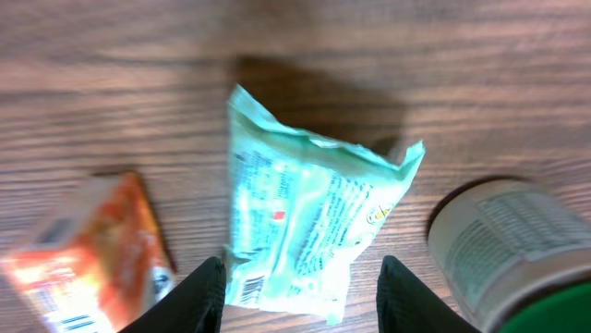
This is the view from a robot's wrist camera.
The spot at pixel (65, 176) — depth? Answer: 0.14 meters.
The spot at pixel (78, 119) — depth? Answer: 0.13 meters.
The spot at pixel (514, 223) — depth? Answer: 0.12 meters.
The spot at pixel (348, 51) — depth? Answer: 0.12 meters.
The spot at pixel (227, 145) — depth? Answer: 0.14 meters.
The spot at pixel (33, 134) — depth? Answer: 0.13 meters.
